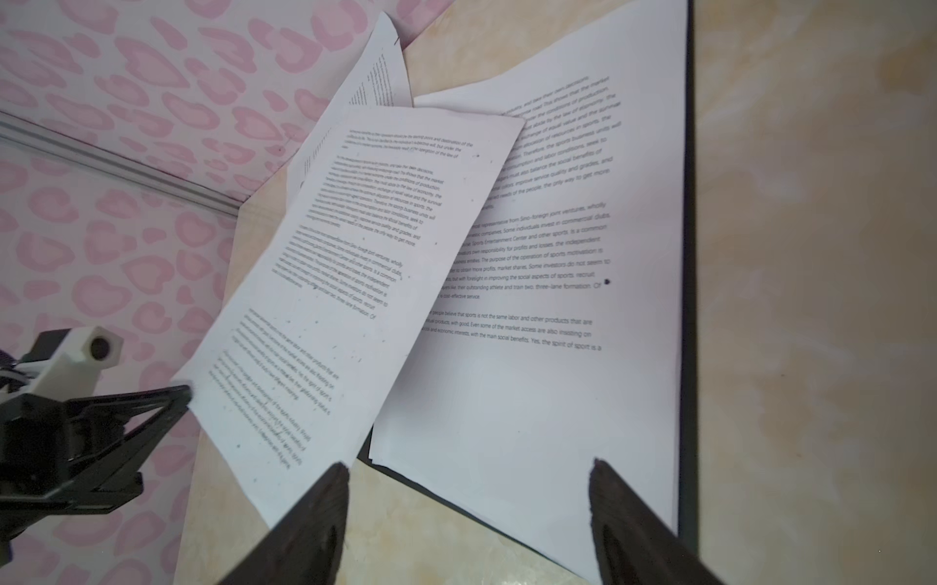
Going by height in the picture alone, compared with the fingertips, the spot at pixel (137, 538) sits lower.
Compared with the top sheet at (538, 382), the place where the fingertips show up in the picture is lower.
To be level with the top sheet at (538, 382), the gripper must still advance 9.0cm.
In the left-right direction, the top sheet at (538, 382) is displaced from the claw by 4.6cm right.
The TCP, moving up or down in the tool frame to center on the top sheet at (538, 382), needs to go 4.5cm down.
